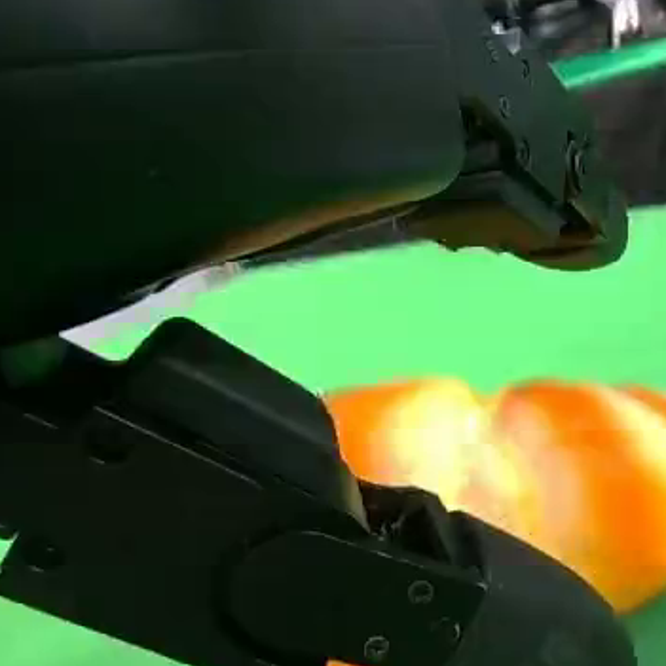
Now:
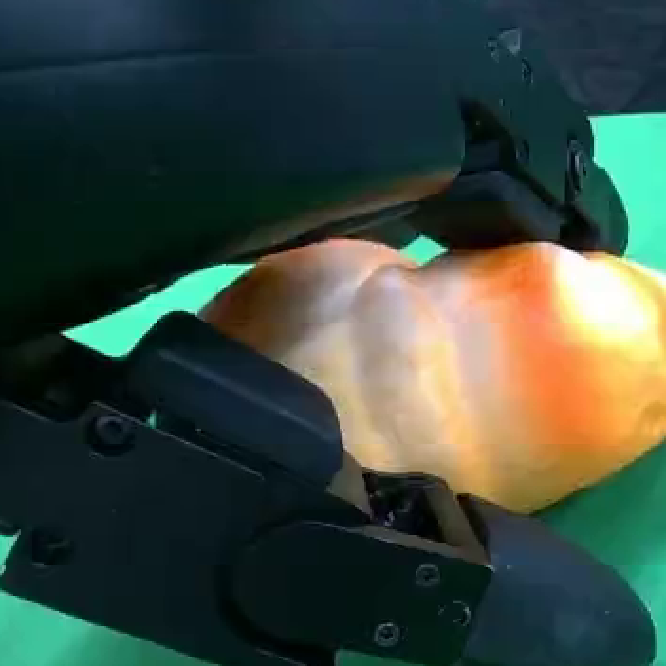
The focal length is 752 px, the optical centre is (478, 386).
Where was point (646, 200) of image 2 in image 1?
[614, 295]
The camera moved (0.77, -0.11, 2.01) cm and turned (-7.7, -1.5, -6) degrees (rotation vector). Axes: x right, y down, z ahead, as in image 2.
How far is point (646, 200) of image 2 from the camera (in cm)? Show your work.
Match in image 1: (614, 295)
Lens distortion: small
With the camera's turn undone = (614, 295) rotated by (7.7, 1.5, 6) degrees = (652, 206)
Shift in x = 652 − 646 = 6 px, too small to triangulate
Depth ≈ 32.6 cm
